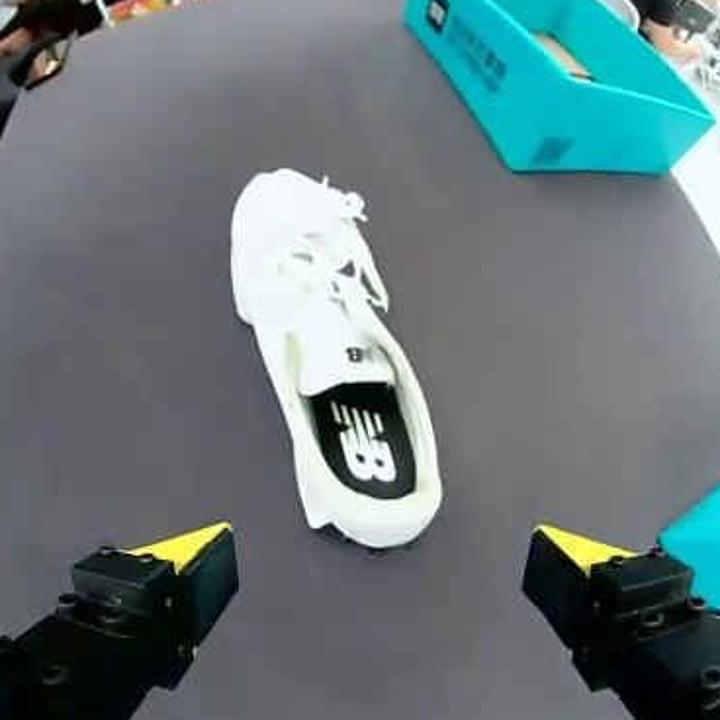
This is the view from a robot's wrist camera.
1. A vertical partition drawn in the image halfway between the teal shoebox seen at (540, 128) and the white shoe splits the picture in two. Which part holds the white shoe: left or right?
left
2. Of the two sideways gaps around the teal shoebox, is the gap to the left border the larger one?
yes
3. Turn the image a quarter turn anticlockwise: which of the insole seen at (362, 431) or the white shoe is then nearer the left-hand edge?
the white shoe
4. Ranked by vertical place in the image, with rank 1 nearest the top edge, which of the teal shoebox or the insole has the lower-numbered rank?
the teal shoebox
